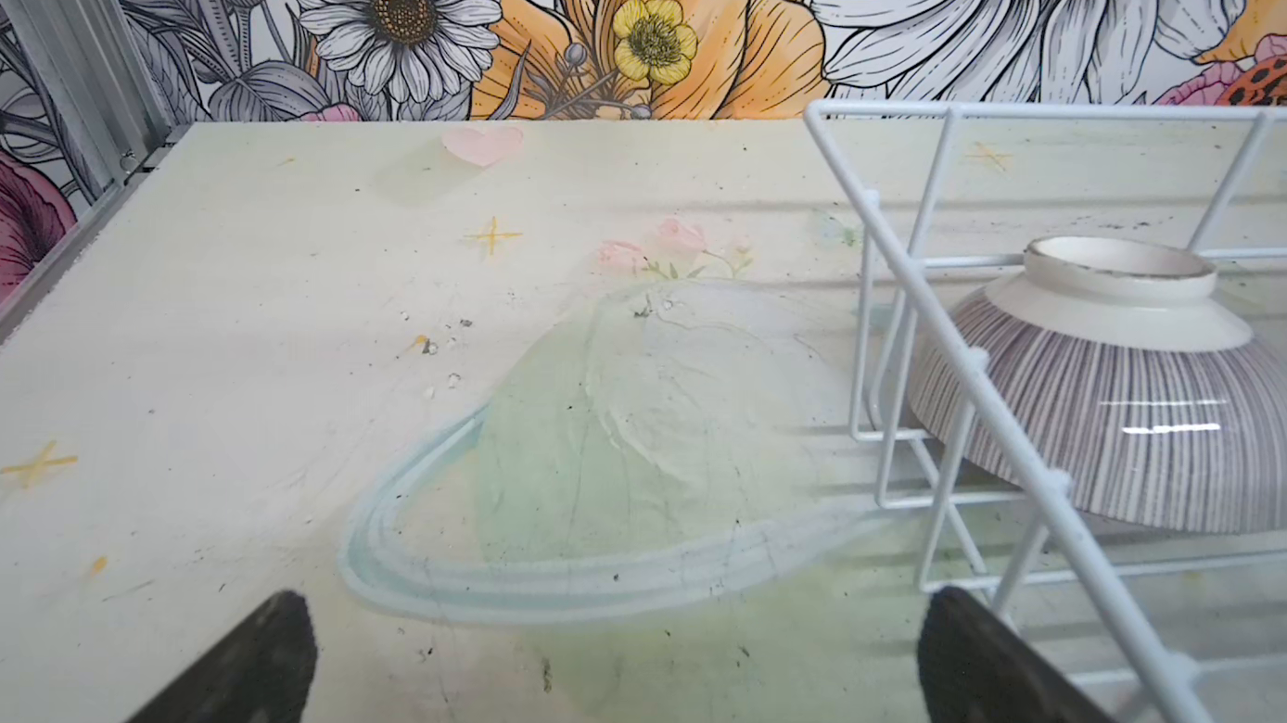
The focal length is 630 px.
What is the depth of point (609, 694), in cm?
17.8
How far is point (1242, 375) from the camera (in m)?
0.173
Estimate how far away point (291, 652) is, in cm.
9.0
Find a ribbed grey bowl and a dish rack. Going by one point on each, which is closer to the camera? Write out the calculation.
Ribbed grey bowl: at (1177, 435), depth ≈ 16.7 cm
Dish rack: at (1165, 674), depth ≈ 8.5 cm
Depths: 8.5 < 16.7
Answer: dish rack
